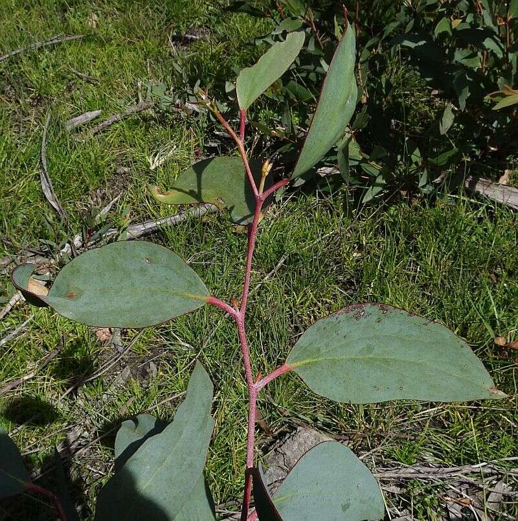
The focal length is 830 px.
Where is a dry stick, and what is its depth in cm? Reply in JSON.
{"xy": [162, 222], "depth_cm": 103.2}
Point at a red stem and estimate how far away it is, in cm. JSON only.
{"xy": [242, 124], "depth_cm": 53.3}
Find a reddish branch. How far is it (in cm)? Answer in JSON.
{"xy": [243, 307], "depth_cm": 53.0}
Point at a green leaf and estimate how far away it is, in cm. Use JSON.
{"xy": [387, 358], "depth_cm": 51.4}
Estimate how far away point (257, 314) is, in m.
0.92
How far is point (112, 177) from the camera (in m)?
1.14
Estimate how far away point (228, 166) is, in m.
0.58
